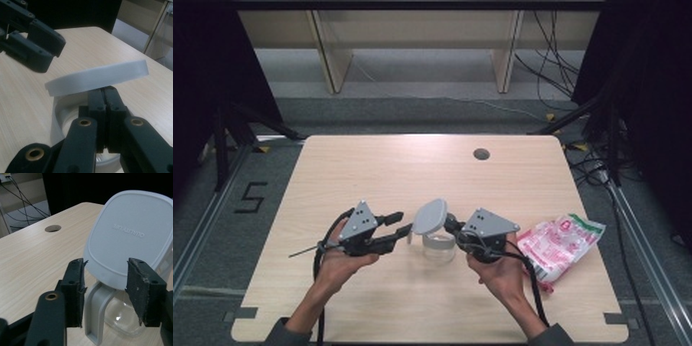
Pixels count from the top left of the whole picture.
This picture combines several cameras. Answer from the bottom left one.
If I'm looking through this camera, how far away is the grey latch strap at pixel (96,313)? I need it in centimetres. 14.7 centimetres
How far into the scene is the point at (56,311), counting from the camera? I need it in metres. 0.061 metres
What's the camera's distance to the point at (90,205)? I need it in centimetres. 63.7 centimetres
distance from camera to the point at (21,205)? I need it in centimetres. 160.1 centimetres
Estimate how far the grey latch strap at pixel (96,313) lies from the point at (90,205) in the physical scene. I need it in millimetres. 562 millimetres
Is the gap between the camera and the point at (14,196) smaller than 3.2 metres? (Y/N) Y
